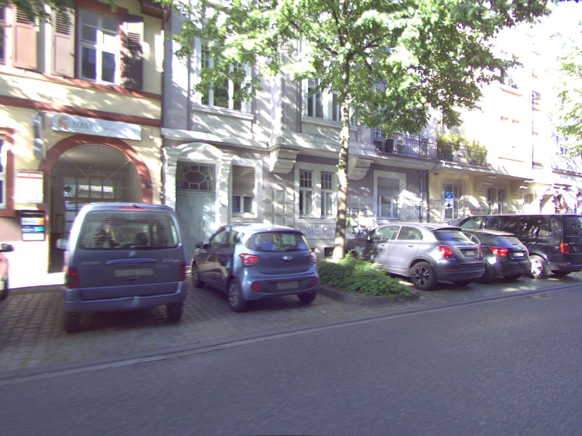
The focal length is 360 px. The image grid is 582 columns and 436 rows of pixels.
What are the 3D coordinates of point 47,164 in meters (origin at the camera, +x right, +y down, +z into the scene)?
(-6.82, -1.44, 9.91)

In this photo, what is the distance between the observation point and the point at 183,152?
11.5 meters

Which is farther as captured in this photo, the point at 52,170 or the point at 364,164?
the point at 52,170

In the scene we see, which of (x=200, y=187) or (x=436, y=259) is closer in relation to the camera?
(x=436, y=259)

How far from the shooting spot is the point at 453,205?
20.0 meters

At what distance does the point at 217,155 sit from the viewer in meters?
12.1

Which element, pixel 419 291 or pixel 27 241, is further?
pixel 27 241

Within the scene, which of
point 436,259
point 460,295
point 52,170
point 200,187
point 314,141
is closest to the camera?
point 460,295

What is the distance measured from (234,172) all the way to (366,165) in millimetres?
6068

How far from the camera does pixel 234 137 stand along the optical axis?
1264 cm

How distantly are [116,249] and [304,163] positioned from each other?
10.2 m

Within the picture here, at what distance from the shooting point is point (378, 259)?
389 inches

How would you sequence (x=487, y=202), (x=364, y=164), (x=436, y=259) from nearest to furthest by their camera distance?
(x=436, y=259), (x=364, y=164), (x=487, y=202)

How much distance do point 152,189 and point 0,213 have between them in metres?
3.90

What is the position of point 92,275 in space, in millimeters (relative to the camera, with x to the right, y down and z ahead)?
(-2683, 745, 4786)

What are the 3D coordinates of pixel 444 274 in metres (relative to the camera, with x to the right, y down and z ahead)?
(3.57, 1.25, 8.38)

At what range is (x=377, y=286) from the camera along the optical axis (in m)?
7.49

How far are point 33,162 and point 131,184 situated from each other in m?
5.30

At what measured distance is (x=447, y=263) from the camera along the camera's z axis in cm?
832

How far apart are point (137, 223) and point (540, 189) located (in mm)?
26080

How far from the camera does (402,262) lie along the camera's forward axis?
30.2 ft

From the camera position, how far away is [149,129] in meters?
11.3

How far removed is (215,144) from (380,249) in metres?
6.45
